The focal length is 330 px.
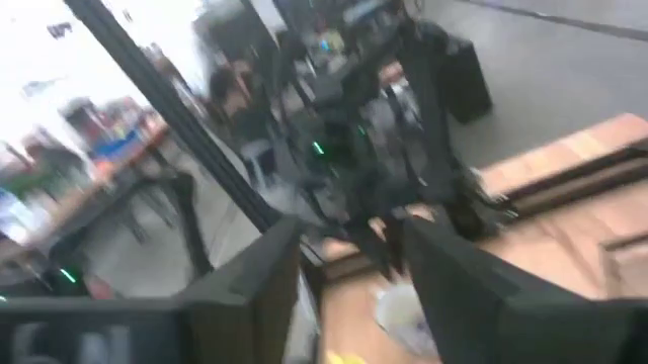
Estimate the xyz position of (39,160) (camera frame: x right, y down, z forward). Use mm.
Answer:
(-2687, -204, 3056)

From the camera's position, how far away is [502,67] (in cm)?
281.1

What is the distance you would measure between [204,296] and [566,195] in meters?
0.723

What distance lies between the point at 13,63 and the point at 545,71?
4.363 meters

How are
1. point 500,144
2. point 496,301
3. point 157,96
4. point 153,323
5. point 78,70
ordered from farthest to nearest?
point 78,70
point 500,144
point 157,96
point 496,301
point 153,323

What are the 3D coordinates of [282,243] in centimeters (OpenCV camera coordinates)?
(-1.1, 1.6, 8.4)

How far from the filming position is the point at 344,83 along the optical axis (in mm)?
399

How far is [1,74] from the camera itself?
278.9 cm

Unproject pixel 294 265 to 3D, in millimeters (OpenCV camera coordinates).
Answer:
(-9, 25, 96)

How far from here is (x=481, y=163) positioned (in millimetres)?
2049

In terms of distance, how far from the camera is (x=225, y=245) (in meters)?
2.854

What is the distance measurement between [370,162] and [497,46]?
3.440m

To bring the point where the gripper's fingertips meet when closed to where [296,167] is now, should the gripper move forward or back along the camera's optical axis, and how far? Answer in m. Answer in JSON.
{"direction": "forward", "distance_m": 0.287}

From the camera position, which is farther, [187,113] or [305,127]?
[187,113]

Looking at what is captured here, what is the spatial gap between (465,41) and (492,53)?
3.700 ft

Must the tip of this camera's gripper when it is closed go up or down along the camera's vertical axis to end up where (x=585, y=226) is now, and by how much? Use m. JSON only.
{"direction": "down", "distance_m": 0.060}

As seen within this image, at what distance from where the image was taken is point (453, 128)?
249.9cm

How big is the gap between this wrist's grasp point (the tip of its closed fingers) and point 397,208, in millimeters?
316

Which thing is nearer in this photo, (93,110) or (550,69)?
(550,69)

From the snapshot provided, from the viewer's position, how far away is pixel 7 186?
293.9 centimetres

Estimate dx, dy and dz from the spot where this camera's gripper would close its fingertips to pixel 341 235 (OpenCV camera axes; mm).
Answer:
(12, 49, 306)

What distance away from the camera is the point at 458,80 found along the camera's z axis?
2.296 m

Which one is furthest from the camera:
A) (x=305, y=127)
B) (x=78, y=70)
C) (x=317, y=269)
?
(x=78, y=70)

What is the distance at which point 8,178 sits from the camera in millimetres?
2945

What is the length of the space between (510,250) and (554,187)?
156 millimetres

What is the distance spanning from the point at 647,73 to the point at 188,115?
253.6 cm
